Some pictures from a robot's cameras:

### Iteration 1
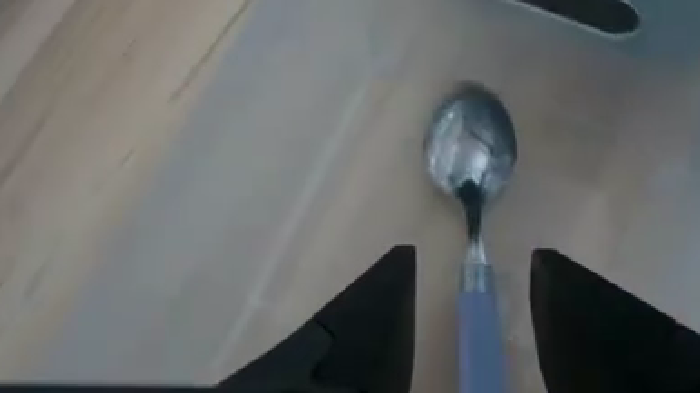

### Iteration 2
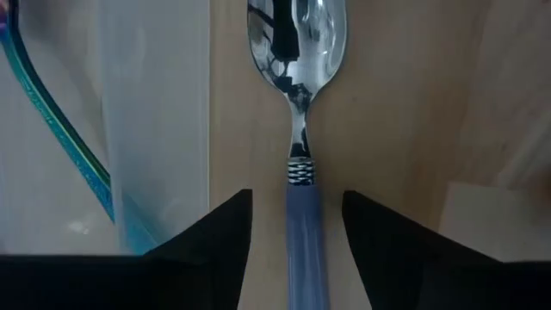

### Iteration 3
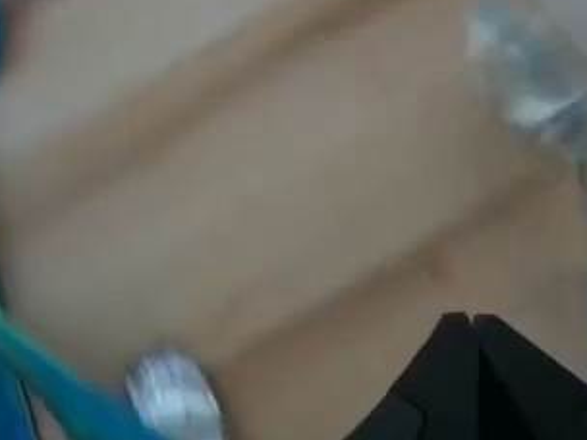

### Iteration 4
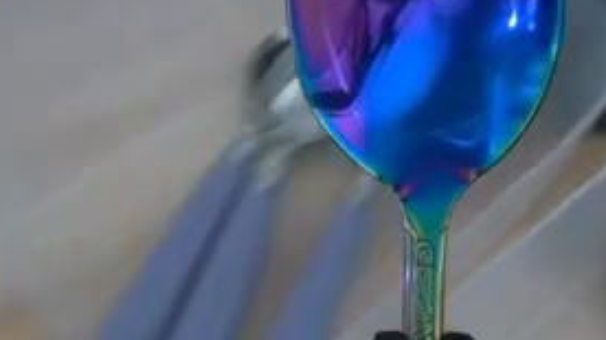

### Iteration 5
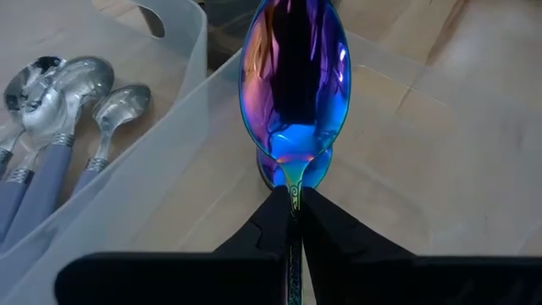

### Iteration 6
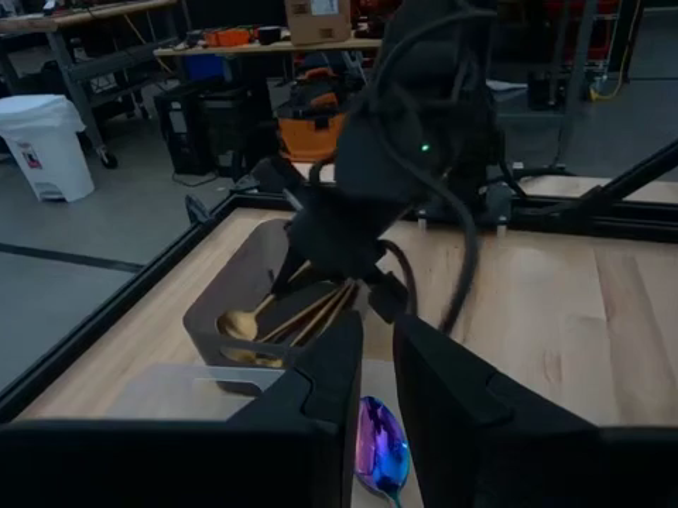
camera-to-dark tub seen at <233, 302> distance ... 473 mm.
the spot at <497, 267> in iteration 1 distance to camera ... 209 mm.
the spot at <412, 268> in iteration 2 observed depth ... 63 mm.
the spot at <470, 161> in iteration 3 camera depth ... 177 mm.
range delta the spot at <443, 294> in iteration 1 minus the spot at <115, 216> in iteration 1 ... -32 mm.
